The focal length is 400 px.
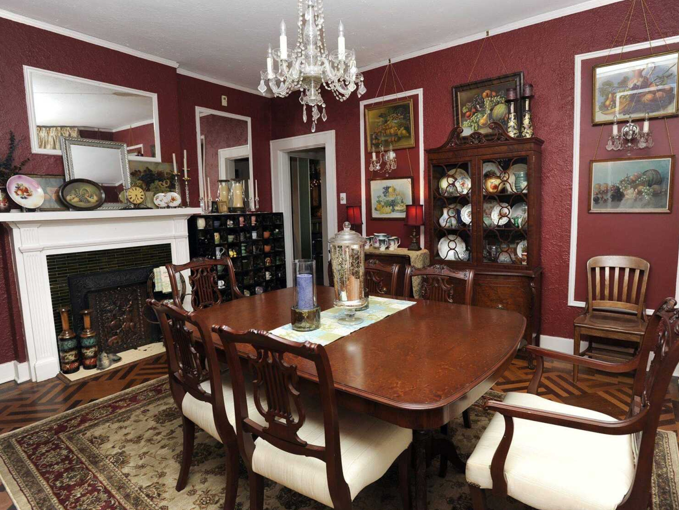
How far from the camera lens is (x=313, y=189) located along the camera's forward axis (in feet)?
20.8

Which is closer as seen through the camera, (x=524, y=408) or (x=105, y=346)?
(x=524, y=408)

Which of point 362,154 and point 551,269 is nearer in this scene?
point 551,269

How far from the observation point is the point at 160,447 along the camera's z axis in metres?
2.30

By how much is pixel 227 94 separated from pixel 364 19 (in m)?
2.23

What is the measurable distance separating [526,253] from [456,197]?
0.78m

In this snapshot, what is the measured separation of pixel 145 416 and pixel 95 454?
1.33 feet

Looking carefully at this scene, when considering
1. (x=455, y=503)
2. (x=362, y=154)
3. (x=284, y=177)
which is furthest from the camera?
(x=284, y=177)

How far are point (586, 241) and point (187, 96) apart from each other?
4.30 m

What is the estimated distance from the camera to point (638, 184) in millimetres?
3048

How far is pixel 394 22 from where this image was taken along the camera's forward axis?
340 centimetres

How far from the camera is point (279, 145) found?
17.8ft

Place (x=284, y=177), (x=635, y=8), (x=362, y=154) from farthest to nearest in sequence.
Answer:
(x=284, y=177)
(x=362, y=154)
(x=635, y=8)

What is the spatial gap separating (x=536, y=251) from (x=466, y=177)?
0.88 m

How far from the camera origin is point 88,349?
3418mm

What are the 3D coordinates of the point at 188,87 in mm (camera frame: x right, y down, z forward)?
(-1709, -1900, 4479)

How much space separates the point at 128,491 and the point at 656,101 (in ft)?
13.7

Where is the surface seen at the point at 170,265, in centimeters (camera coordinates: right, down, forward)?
(-111, 7, 262)

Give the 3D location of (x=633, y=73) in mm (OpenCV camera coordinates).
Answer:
(2218, -1370, 2999)

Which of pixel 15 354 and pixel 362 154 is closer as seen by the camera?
pixel 15 354

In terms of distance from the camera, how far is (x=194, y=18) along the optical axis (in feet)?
10.5

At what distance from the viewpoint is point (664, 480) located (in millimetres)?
1881

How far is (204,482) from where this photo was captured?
6.56ft
